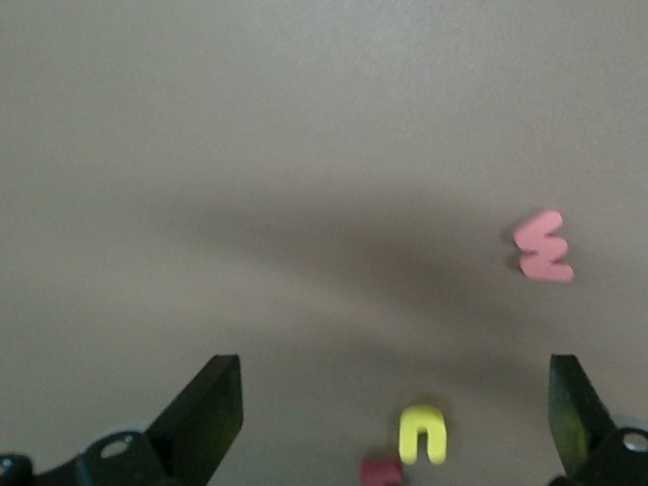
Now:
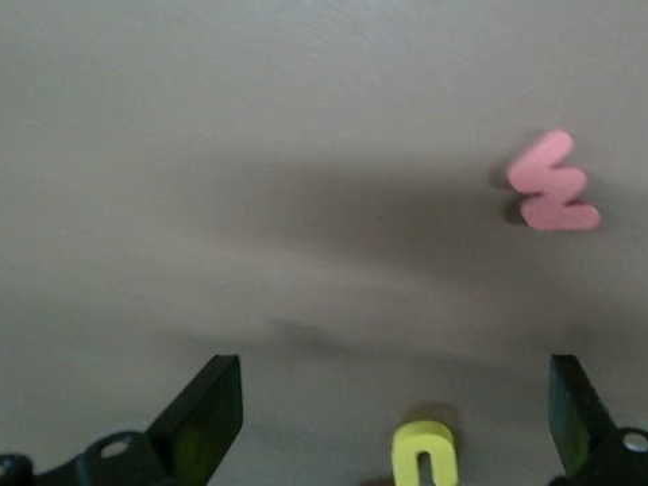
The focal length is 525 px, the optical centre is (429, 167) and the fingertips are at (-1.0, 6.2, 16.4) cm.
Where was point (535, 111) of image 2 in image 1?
[538, 194]
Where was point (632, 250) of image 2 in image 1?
[597, 299]
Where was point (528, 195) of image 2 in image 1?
[526, 252]
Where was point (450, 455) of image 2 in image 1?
[443, 437]
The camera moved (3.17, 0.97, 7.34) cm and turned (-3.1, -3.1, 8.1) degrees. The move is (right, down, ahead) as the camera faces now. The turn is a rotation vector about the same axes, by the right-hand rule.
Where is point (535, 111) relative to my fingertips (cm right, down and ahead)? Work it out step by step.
In image 1: (538, 194)
Lens distortion: small
Without the rotation = (538, 194) rotated by (3.1, 3.1, -8.1) degrees = (569, 148)
Shift in y = 148 - 111 = 37 px
Pixels from centre = 148 - 167 = -19 px
Depth = (focal length * move down - pixels from centre * move ahead) / shift = (525 * 0.97 - (-19) * 7.34) / 37 = (509.25 - (-139.46)) / 37 = 648.71 / 37 = 17.5 cm
Right of the camera = (x - centre x) * depth / focal length = (535 - 429) * 17.5 / 525 = 3.5 cm
Down from the camera = (y - centre y) * depth / focal length = (111 - 167) * 17.5 / 525 = -1.9 cm
Offset = (right, down, depth) - fingertips = (3.5, -1.9, 17.5) - (-1.0, 6.2, 16.4) = (4.5, -8.1, 1.1) cm
Is that point where the fingertips would close? no
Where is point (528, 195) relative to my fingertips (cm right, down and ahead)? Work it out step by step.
In image 1: (526, 252)
Lens distortion: small
Without the rotation = (526, 252) rotated by (3.1, 3.1, -8.1) degrees = (564, 207)
Shift in x = 564 - 528 = 36 px
Pixels from centre = 564 - 429 = 135 px
Depth = (focal length * move right - pixels from centre * move ahead) / shift = (525 * 3.17 - 135 * 7.34) / 36 = (1664.25 - 990.9) / 36 = 673.35 / 36 = 18.7 cm
Right of the camera = (x - centre x) * depth / focal length = (528 - 429) * 18.7 / 525 = 3.5 cm
Down from the camera = (y - centre y) * depth / focal length = (195 - 167) * 18.7 / 525 = 1.0 cm
Offset = (right, down, depth) - fingertips = (3.5, 1.0, 18.7) - (-1.0, 6.2, 16.4) = (4.5, -5.2, 2.3) cm
Is that point where the fingertips would close? no
